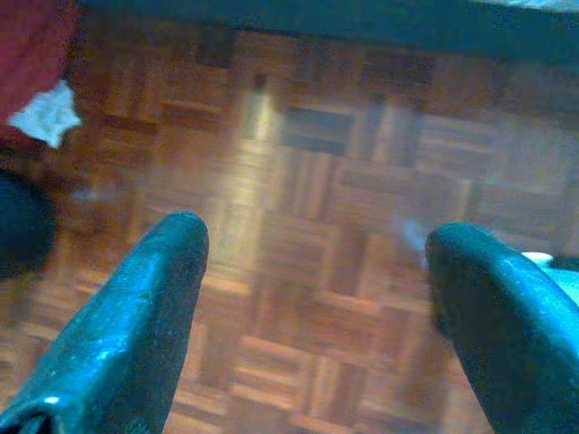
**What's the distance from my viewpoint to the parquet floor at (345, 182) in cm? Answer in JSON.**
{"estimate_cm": 67.4}

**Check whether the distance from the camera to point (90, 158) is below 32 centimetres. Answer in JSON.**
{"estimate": false}

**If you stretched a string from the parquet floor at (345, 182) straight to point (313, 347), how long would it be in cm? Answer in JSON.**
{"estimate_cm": 32.0}

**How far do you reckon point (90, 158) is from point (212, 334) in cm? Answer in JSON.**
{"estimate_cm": 44.7}

